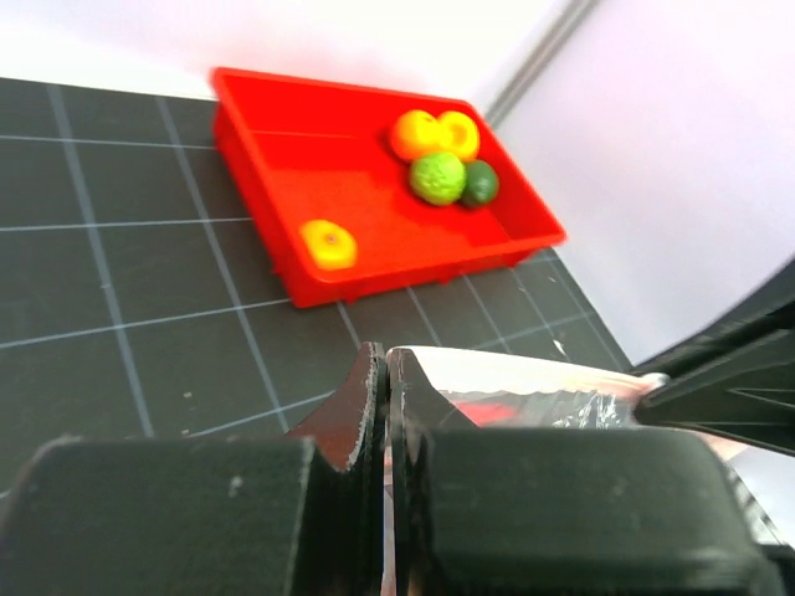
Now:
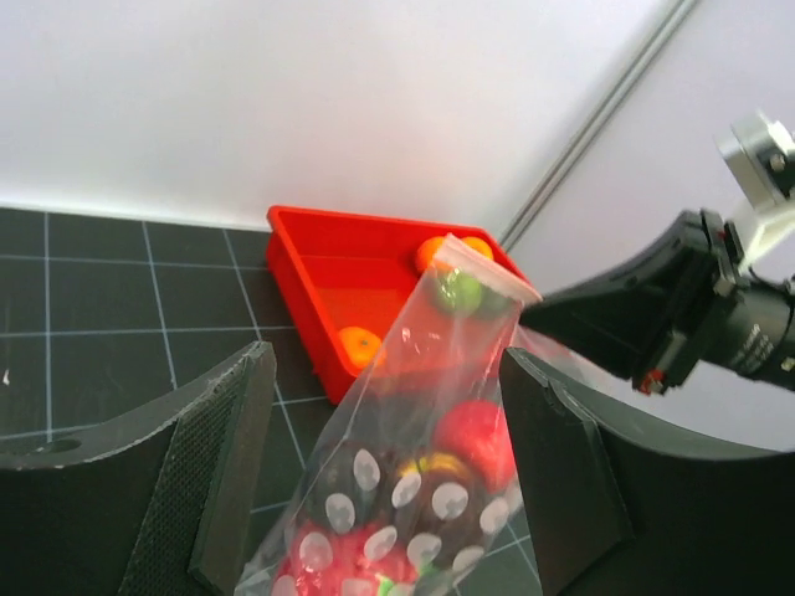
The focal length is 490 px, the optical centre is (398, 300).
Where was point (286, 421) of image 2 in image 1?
[244, 329]
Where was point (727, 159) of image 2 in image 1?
moved
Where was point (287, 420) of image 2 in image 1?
[246, 327]
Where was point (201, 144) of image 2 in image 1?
out of view
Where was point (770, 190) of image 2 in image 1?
moved
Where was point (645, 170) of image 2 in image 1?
[657, 33]
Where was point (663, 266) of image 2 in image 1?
moved
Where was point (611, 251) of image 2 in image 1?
[607, 131]
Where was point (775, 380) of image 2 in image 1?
moved
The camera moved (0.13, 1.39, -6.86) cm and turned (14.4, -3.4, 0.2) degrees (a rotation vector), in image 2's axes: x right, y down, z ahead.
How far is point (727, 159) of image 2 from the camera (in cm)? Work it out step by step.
Match in image 1: it moved, so can't triangulate
Estimated depth ~ 23.5 cm
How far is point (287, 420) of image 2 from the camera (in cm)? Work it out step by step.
Match in image 1: (246, 327)
Lens distortion: small
Without the rotation = (246, 327) rotated by (-14.4, 3.4, -0.2) degrees = (271, 454)
Shift in y = 454 - 420 = 34 px
Pixels from centre = 454 - 300 = 154 px
Depth = (focal length * move down - pixels from centre * move ahead) / shift = (490 * 1.39 - 154 * (-6.86)) / 34 = (681.1 - (-1056.44)) / 34 = 1737.54 / 34 = 51.1 cm
